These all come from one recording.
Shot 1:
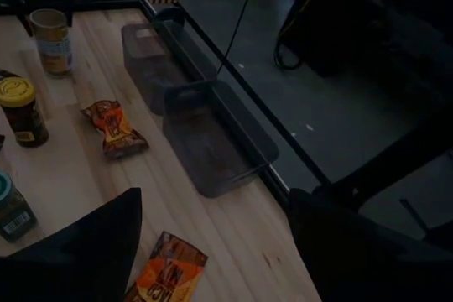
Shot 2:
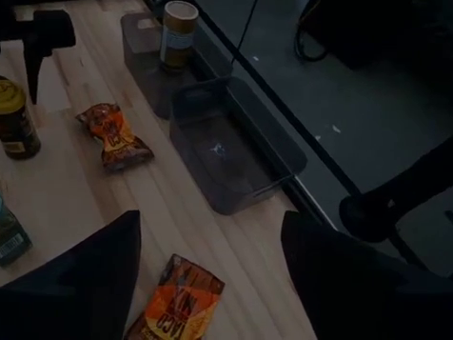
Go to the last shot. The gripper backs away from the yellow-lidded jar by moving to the right.
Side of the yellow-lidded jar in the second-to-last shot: left.
